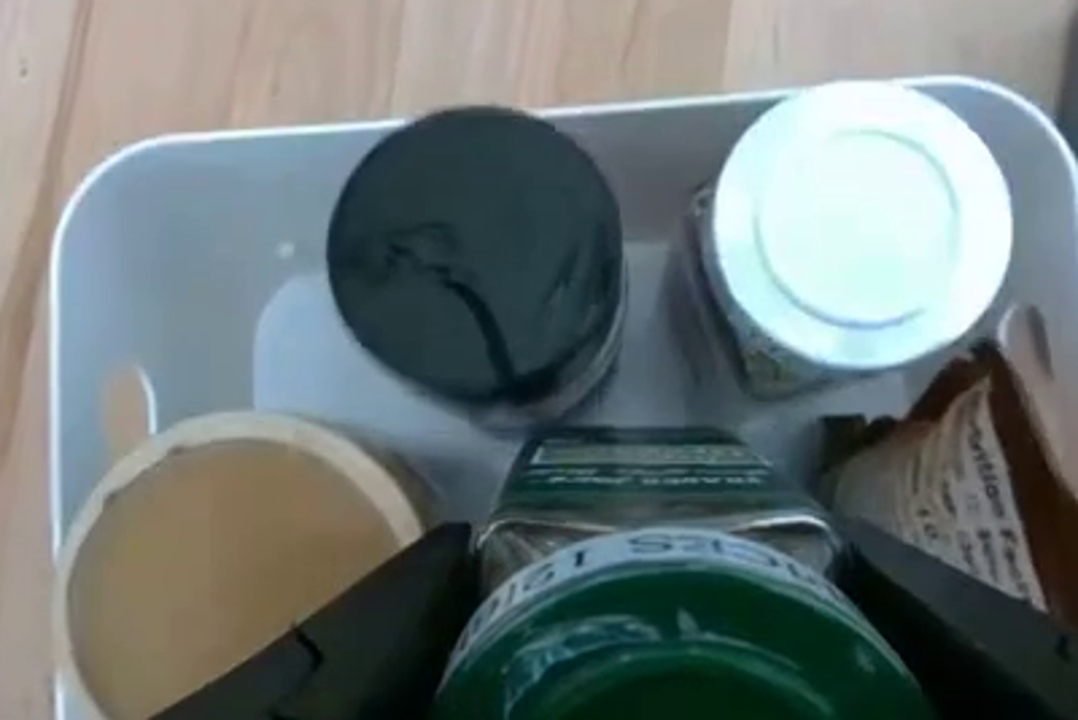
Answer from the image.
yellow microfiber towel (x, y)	Not in view
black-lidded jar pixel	<475, 257>
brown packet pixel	<982, 500>
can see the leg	NO
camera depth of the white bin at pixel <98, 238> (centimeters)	17.1
